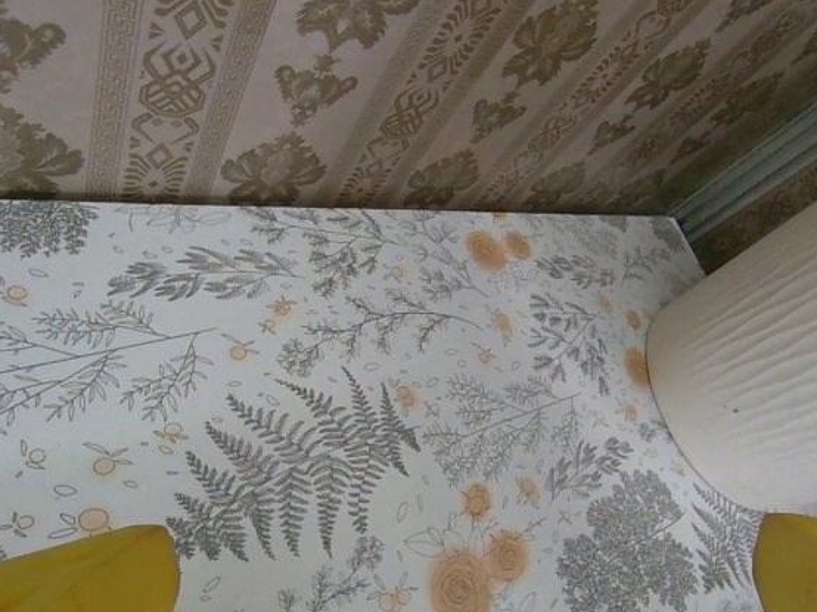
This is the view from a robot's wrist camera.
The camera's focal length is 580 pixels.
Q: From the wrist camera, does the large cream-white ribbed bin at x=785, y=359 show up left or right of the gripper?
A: right
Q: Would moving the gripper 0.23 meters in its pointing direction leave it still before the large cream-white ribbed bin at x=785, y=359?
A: yes
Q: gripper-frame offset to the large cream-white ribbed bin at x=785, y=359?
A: 0.242 meters to the right, 0.123 meters down, 0.300 meters forward
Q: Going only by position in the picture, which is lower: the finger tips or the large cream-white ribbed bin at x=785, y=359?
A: the finger tips
